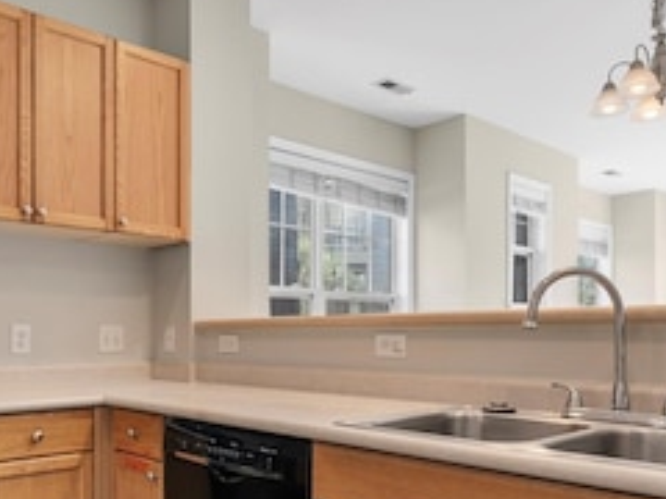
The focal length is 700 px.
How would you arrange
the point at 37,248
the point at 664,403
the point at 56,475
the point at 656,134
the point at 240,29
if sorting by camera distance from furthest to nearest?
the point at 656,134, the point at 240,29, the point at 37,248, the point at 56,475, the point at 664,403

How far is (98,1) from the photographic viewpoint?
10.0ft

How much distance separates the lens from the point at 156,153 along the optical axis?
281cm

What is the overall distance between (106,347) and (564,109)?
373 centimetres

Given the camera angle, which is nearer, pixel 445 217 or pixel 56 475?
pixel 56 475

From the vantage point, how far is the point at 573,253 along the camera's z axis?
21.3 feet

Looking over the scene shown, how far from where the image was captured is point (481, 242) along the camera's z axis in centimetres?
536

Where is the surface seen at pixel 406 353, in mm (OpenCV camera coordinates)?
(216, 337, 2188)

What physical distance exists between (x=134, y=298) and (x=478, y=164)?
3170 millimetres

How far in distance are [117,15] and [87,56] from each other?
0.57m

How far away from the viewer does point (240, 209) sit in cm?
313

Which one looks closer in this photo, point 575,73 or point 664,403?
point 664,403

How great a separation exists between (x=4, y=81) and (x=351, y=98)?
2.83 metres

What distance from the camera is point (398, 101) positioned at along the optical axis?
16.4 feet

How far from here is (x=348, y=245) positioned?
5.01 metres

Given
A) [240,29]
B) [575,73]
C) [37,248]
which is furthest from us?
[575,73]

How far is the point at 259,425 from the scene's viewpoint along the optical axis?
1.62 m

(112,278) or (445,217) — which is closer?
(112,278)

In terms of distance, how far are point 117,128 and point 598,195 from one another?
6.44m

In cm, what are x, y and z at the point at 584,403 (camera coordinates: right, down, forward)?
(61, 39, 176)

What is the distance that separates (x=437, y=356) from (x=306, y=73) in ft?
9.07

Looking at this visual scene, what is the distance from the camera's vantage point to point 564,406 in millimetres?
1769

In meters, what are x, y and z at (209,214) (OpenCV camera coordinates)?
(-0.54, -0.13, 2.99)
